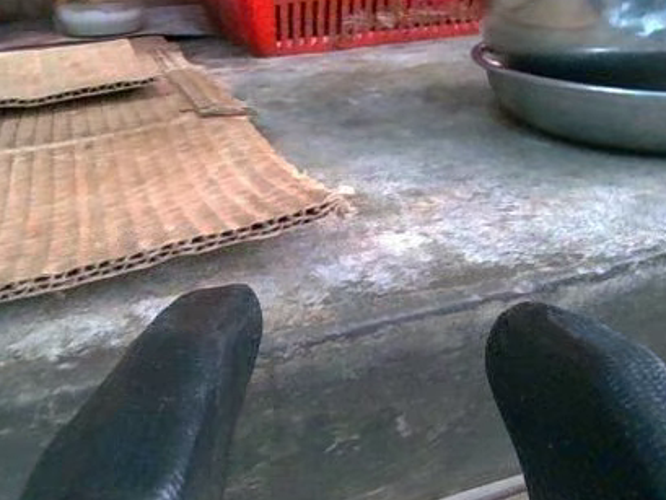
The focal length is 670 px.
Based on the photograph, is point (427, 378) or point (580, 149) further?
point (580, 149)

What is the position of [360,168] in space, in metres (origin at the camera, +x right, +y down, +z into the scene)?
(0.011, -0.032, 0.259)

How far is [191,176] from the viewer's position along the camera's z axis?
241 millimetres

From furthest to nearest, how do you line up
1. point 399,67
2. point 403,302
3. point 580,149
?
1. point 399,67
2. point 580,149
3. point 403,302

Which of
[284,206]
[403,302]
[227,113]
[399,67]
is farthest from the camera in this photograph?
[399,67]

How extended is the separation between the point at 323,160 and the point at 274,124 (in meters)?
0.061

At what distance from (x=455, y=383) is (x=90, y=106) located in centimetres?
24.4

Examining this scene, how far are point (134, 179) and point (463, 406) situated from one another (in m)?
0.139

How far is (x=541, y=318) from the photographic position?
3.70 inches

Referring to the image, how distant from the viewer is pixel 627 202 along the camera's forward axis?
220 millimetres

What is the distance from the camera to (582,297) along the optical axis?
18.6cm

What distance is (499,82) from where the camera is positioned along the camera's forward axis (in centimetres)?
28.8

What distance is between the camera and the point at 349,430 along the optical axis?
0.583 ft

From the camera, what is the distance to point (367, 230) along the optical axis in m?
0.207

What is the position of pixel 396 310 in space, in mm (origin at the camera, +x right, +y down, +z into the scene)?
(16, 15, 171)

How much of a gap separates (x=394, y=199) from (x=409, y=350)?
0.072 metres

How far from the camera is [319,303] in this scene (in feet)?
0.558

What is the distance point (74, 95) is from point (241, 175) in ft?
0.473

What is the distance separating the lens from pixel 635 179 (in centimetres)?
23.8

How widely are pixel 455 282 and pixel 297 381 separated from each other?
0.050m

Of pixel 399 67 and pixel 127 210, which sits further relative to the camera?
pixel 399 67

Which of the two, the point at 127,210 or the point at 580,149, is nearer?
the point at 127,210

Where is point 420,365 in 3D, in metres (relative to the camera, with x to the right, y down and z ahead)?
(0.023, 0.031, 0.176)
